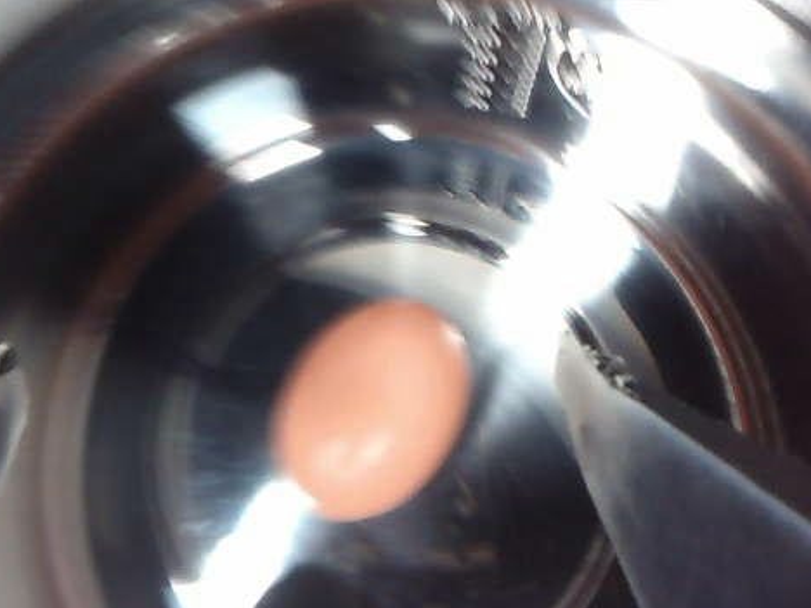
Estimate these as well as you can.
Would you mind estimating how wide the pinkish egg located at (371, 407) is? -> 5.5 cm.
